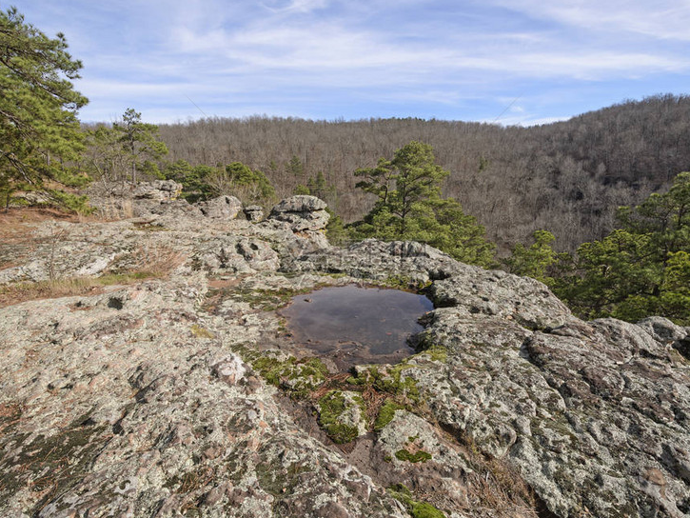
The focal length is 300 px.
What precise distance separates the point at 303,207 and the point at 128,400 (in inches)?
828

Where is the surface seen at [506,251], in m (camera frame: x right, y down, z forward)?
(37.59, -1.66, 67.41)

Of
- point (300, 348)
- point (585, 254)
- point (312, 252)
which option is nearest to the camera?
point (300, 348)

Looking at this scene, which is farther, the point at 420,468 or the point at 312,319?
the point at 312,319

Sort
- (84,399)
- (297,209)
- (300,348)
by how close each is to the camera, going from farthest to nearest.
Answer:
(297,209) > (300,348) > (84,399)

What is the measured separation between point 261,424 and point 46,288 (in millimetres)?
6890

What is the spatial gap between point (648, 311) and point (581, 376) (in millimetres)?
11856

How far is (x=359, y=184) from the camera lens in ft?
72.9

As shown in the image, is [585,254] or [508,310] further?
[585,254]

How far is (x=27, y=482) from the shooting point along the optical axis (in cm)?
257

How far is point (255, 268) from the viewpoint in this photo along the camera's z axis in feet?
32.3

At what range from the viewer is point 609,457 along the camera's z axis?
305 centimetres

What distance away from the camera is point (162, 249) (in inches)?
392

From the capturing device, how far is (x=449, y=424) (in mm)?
3648

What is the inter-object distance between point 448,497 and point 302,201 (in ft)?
73.9

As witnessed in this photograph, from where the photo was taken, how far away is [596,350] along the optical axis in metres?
4.66

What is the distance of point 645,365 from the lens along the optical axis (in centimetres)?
427

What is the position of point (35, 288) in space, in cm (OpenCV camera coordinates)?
(-695, 68, 685)

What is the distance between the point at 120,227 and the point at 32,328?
840cm

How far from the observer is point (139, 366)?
4.21 metres

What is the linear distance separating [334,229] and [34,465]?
2658 cm

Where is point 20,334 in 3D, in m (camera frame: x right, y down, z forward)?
(-5.02, 1.17, 4.71)

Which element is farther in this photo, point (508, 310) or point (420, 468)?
point (508, 310)
